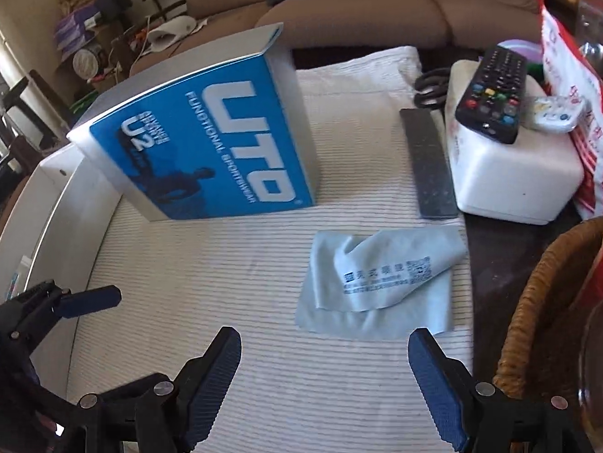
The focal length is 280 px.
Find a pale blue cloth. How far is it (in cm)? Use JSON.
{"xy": [384, 286], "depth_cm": 24.8}
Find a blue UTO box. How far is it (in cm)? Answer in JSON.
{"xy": [207, 133], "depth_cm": 21.2}
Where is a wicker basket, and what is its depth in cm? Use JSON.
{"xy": [557, 277], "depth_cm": 16.3}
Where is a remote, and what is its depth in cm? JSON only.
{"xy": [489, 108], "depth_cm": 17.7}
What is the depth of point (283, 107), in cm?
19.5
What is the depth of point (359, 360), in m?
0.226
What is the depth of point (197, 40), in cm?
77.9
